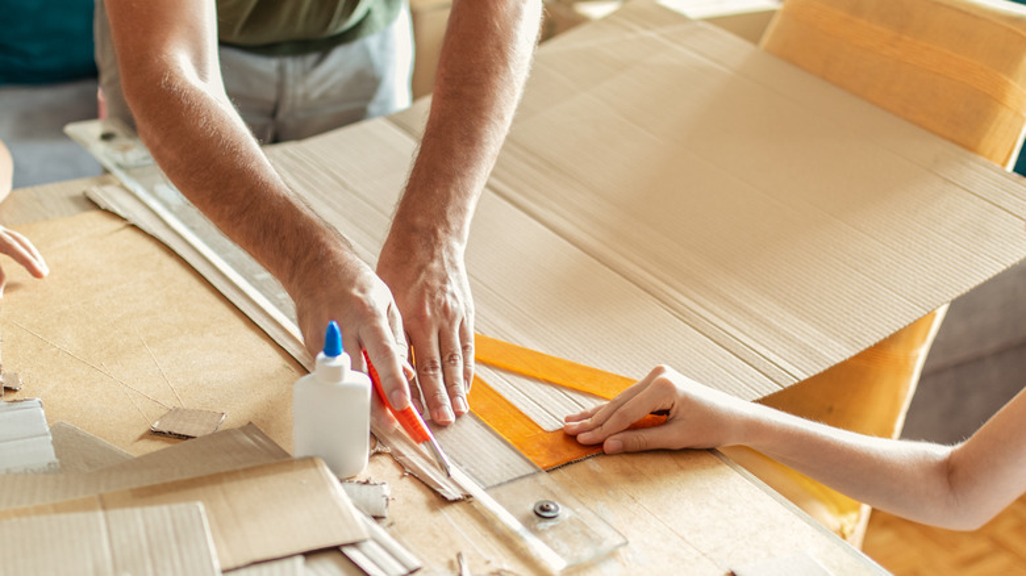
Q1. What does the white glue bottle near x=333, y=410 measure lengthwise? Roughly is fine. Don't use digits.
A1. Thirteen centimetres.

Q2. How broad is the white glue bottle near x=333, y=410? Roughly is fine. Don't use digits.
A2. Seven centimetres.

Q3. Estimate the camera's range to the orange utility knife near x=409, y=420. Roughly is fine. Don't use digits.
A3. One hundred thirty-seven centimetres.

Q4. Estimate, in the real 3D scene, the distance from the white glue bottle near x=333, y=410 to the orange utility knife near x=409, y=420. Roughly is fine. Don't use digits.
A4. Twelve centimetres.

